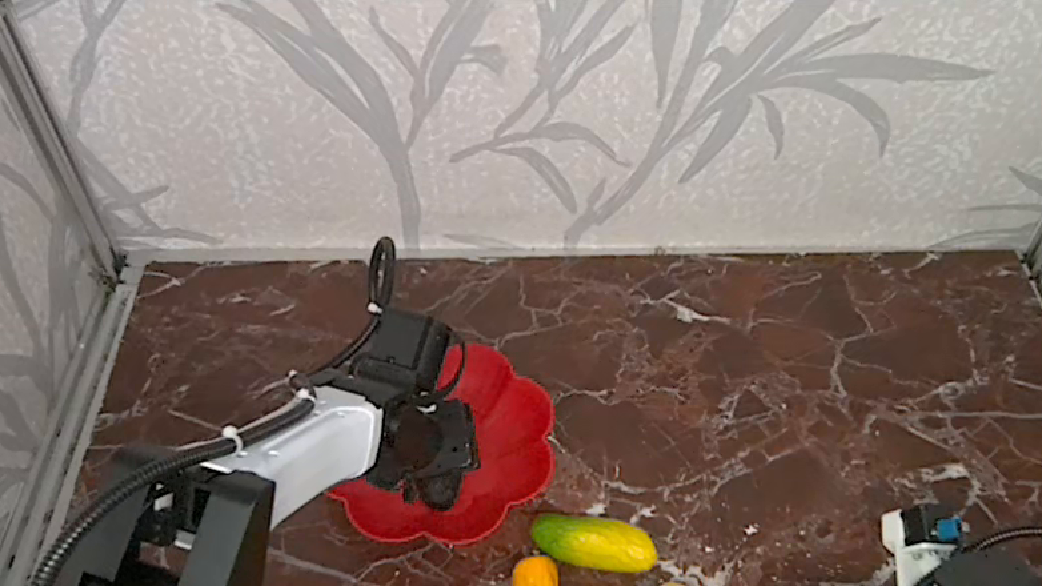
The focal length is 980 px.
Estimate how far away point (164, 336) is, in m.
1.17
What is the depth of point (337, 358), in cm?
81.2
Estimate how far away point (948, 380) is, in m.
1.12
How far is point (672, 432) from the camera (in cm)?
107.7
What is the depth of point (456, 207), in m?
1.22
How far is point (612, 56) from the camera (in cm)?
106.9
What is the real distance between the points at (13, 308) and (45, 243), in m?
0.11
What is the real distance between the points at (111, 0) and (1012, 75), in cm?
97.2
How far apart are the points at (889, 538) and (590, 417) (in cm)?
39.5
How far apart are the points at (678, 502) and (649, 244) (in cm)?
39.5
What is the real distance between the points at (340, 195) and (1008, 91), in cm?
78.7
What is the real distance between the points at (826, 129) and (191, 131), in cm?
73.8
